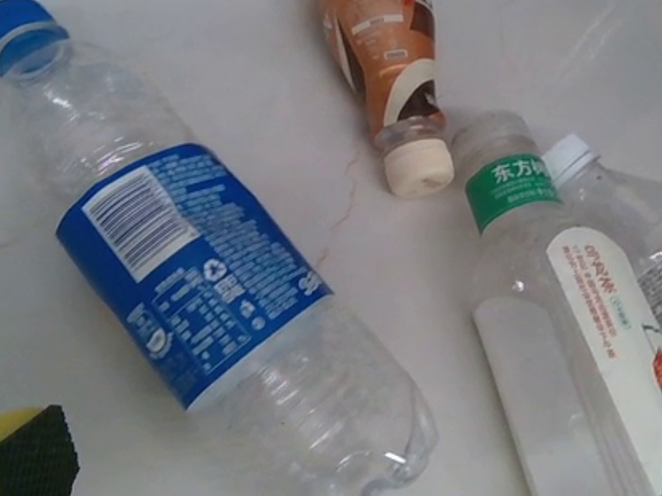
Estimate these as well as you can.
the blue-labelled bottle at (200, 283) side relative to gripper (left/right):
left
finger-to-green-capped bottle at (561, 349) gap (inches):
6
distance, fingertips to the brown bottle at (376, 12) (inches):
10
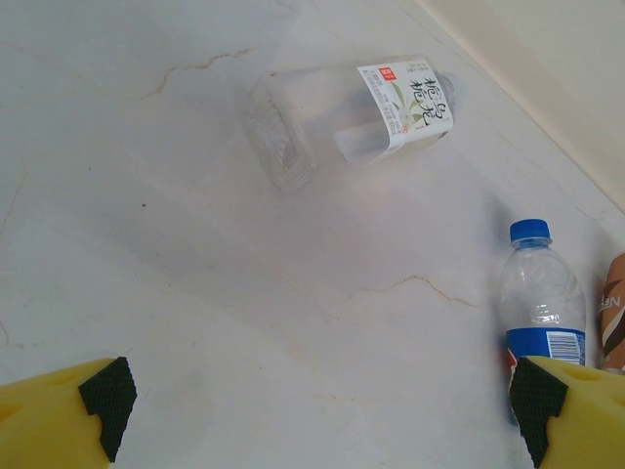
the white label at (412, 103) side relative to gripper (left/right):
right
finger-to-blue-capped bottle at (542, 303) gap (inches):
10
